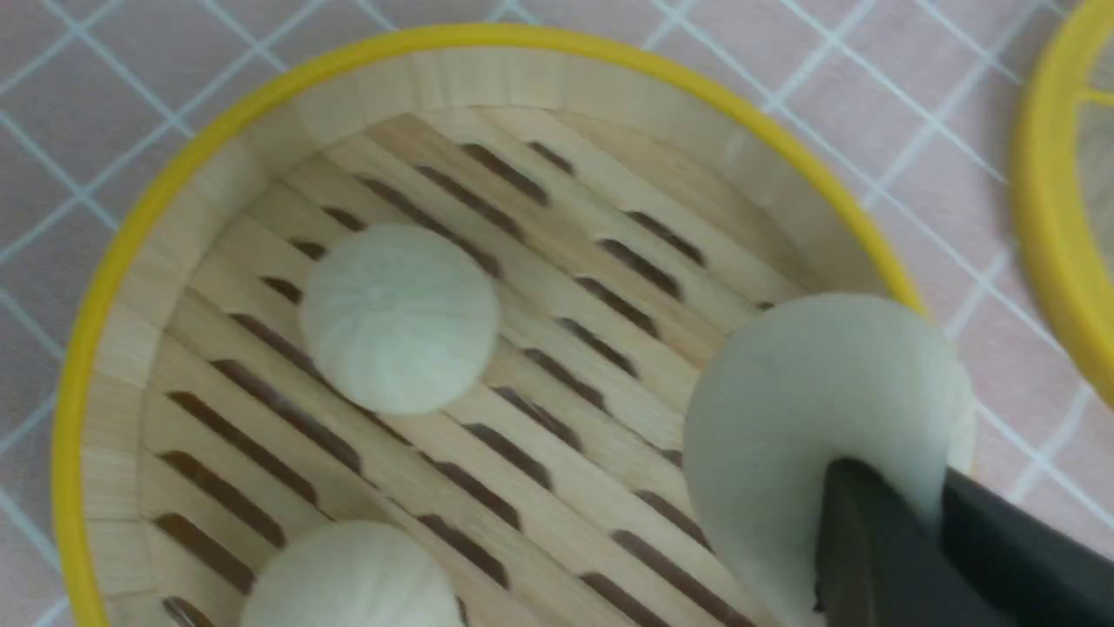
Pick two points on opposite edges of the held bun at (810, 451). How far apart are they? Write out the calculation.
True size ~ 4.4 cm
Edge pixels: (706, 536), (946, 341)
Size in the image = sqrt((946 - 706)**2 + (536 - 341)**2) = 309 px
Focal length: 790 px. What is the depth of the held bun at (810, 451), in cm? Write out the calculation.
Depth = focal length * true size / size in the image = 790 * 4.4 / 309 = 11.2 cm
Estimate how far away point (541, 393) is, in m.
0.229
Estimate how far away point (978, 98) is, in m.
0.300
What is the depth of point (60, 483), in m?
0.186
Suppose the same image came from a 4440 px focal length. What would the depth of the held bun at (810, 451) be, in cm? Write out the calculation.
Depth = focal length * true size / size in the image = 4440 * 4.4 / 309 = 63.2 cm
